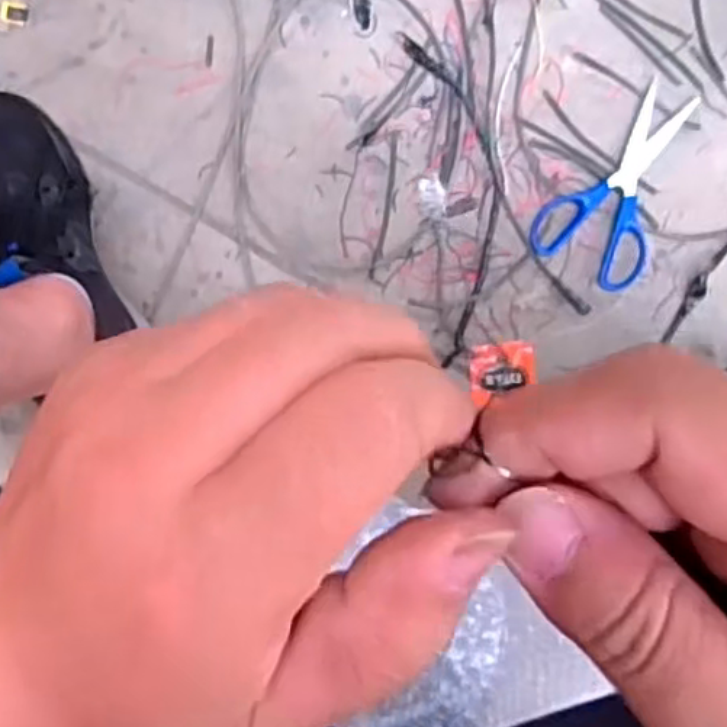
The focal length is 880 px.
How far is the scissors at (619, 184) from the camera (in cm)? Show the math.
Opposite edges: (698, 97), (603, 290)
Actual size across the view ≈ 16.9 cm
Apparent size = √((698 - 603)² + (290 - 97)²) = 215 px
Depth = focal length × actual size / apparent size = 880 × 16.9 / 215 = 69.2 cm
